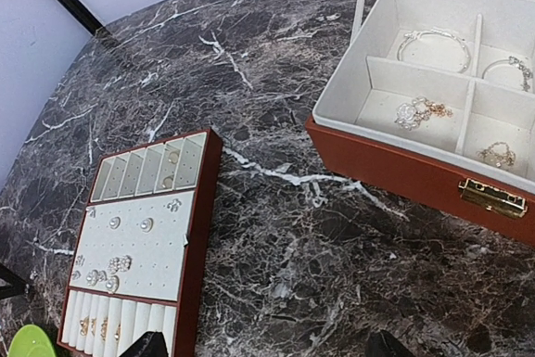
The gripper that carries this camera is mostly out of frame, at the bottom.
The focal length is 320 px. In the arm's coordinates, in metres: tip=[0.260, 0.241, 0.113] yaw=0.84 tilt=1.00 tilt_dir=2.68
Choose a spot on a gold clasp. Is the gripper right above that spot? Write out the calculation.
Gold clasp: at (494, 199)
Where the gripper would land: (331, 347)
Gap right in the picture ~ 0.100 m
Gap up in the picture ~ 0.058 m
Picture right, in the arm's axes = (cos(yaw), sin(yaw)) = (cos(0.84), sin(0.84)) = (0.667, 0.745)
Picture up, in the arm's axes = (-sin(yaw), cos(yaw)) = (-0.745, 0.667)
Move = gap right * picture right + gap up * picture up = 0.100 * (0.667, 0.745) + 0.058 * (-0.745, 0.667) = (0.023, 0.113) m
Goal = tip + move = (0.260, 0.241) + (0.023, 0.113) = (0.283, 0.354) m
Distance to move = sqrt(0.023**2 + 0.113**2) = 0.115 m
Lined up (within 0.02 m)? 0.115 >= 0.02, so no
